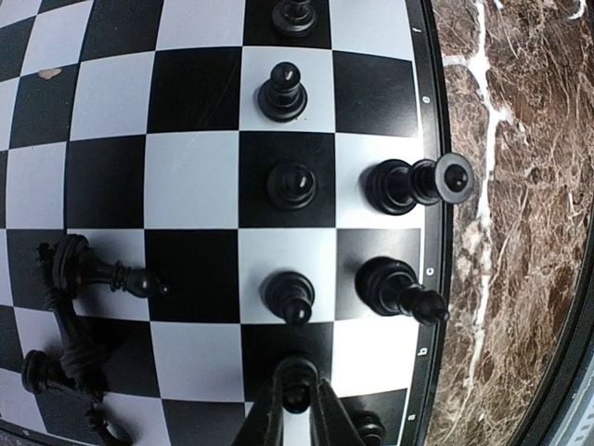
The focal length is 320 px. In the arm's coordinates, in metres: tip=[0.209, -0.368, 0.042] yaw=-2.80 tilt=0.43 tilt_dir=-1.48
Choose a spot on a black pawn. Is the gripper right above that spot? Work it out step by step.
Black pawn: at (281, 95)
Going straight down, the gripper lands at: (292, 377)
Gap right in the image ≈ -0.004 m
Gap up in the image ≈ 0.091 m
Image right, in the arm's axes = (cos(yaw), sin(yaw)) = (cos(-2.80), sin(-2.80)) = (-0.942, -0.335)
Image up, in the arm's axes = (-sin(yaw), cos(yaw)) = (0.335, -0.942)
Move = gap right × image right + gap up × image up = -0.004 × (-0.942, -0.335) + 0.091 × (0.335, -0.942) = (0.034, -0.084) m
Target = tip + move = (0.209, -0.368) + (0.034, -0.084) = (0.243, -0.452) m
Length of the move = √(0.034² + (-0.084)²) = 0.091 m
Lined up (within 0.02 m)? 0.091 ≥ 0.02, so no
